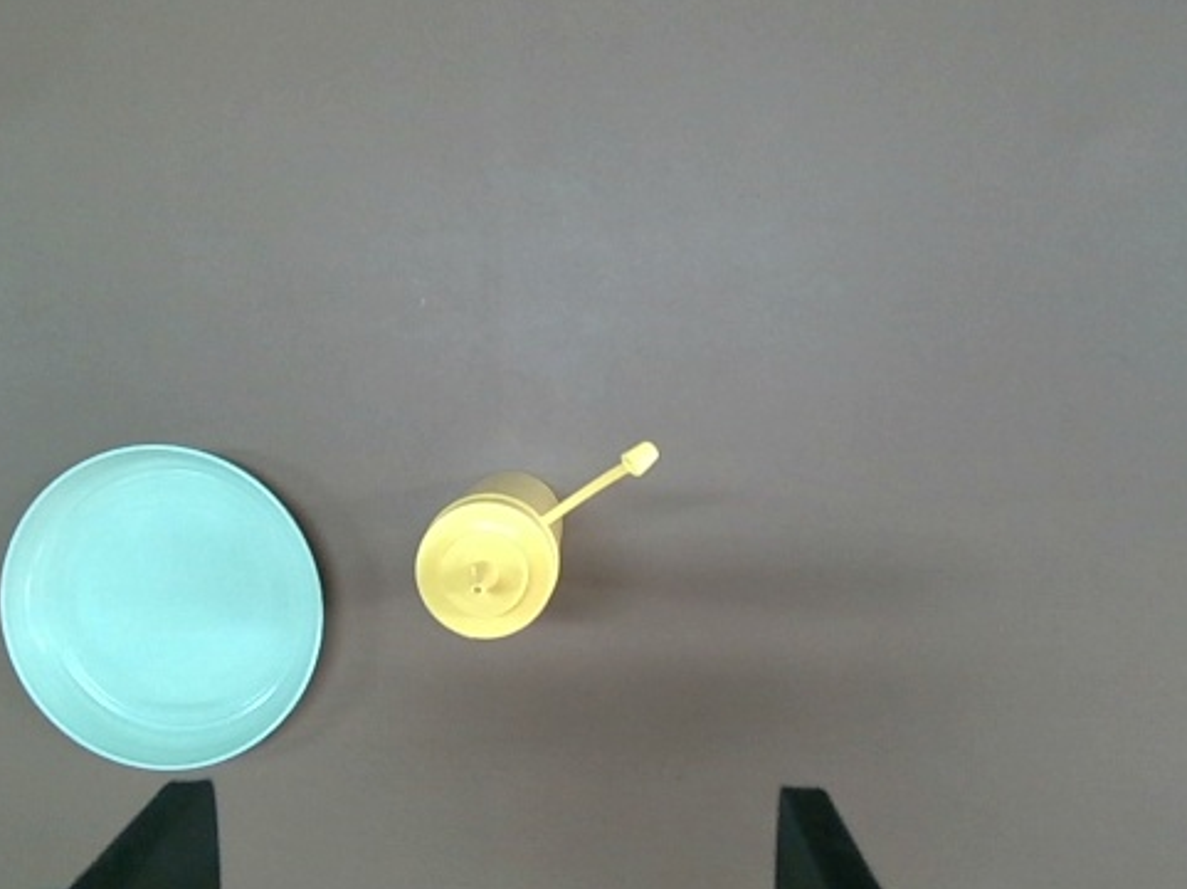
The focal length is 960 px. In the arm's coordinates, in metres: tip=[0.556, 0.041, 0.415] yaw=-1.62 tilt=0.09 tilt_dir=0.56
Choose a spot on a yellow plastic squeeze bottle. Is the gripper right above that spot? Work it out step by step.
Yellow plastic squeeze bottle: at (489, 559)
Spot straight below the gripper: (579, 530)
Error right in the image: about -0.032 m
Error up in the image: about 0.008 m (as if seen from straight overhead; perspective puts the point's pixel below the landing spot)
Image right, in the arm's axes = (cos(yaw), sin(yaw)) = (cos(-1.62), sin(-1.62)) = (-0.049, -0.999)
Image up, in the arm's axes = (-sin(yaw), cos(yaw)) = (0.999, -0.049)
Move = error right * image right + error up * image up = -0.032 * (-0.049, -0.999) + 0.008 * (0.999, -0.049) = (0.010, 0.032) m
Target = tip + move = (0.556, 0.041) + (0.010, 0.032) = (0.566, 0.073) m
Distance to move = sqrt(0.010^2 + 0.032^2) = 0.034 m
Lined up (within 0.02 m)? 0.034 >= 0.02, so no
